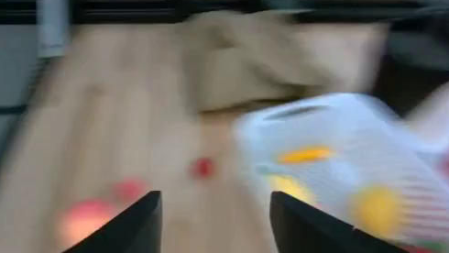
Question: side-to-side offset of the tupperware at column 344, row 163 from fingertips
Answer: 16.7 cm right

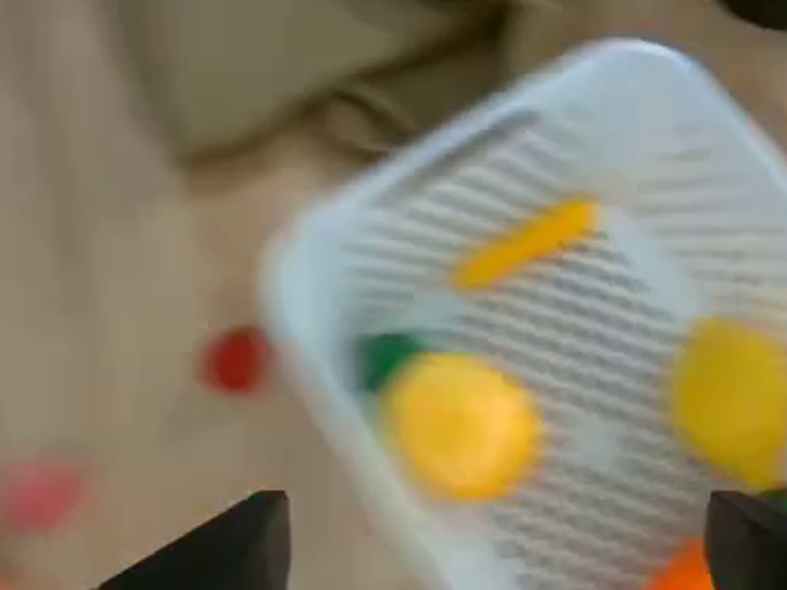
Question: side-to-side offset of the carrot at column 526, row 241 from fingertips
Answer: 2.1 cm right

